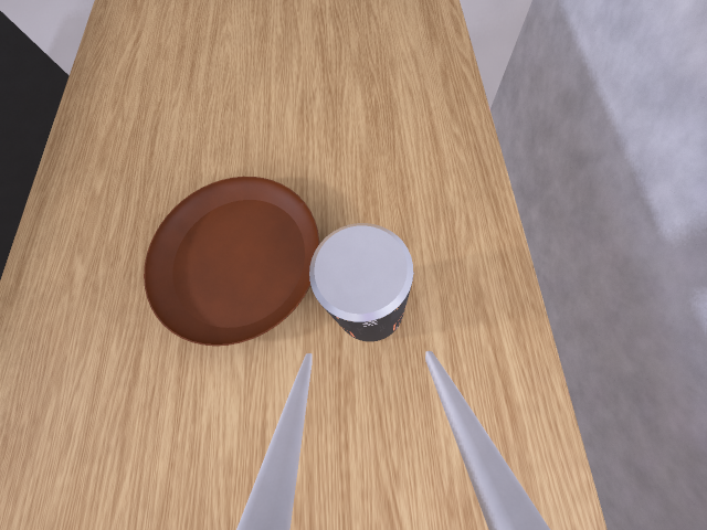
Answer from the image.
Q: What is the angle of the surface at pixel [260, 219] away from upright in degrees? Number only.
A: 90
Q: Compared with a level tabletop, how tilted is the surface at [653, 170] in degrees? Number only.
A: 90
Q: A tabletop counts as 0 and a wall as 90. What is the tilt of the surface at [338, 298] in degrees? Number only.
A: 0
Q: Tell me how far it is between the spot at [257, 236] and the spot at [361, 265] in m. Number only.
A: 0.19
